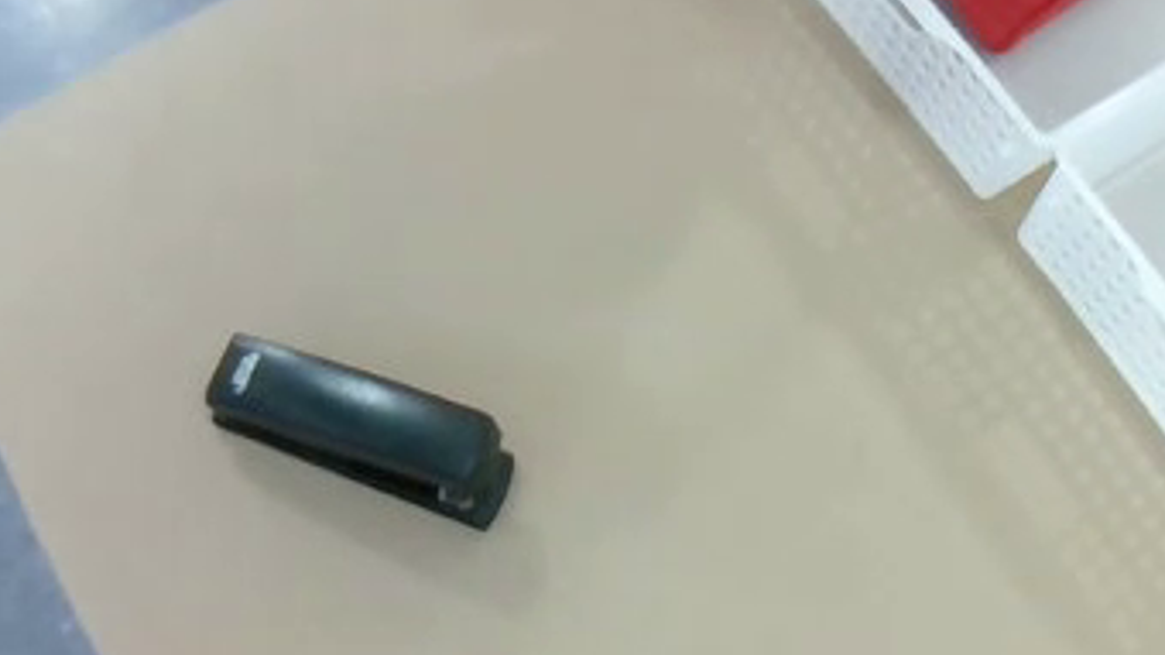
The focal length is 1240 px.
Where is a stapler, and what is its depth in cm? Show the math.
Pixel: (361, 430)
Endpoints: (216, 365), (509, 483)
Span in pixels = √((509 − 216)² + (483 − 365)²) = 316 px
Actual span ≈ 12.1 cm
Distance = focal length × actual span / span in pixels = 1240 × 12.1 / 316 = 47.5 cm
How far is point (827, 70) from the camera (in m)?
0.58
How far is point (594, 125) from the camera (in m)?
0.55
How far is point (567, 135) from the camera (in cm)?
54.4
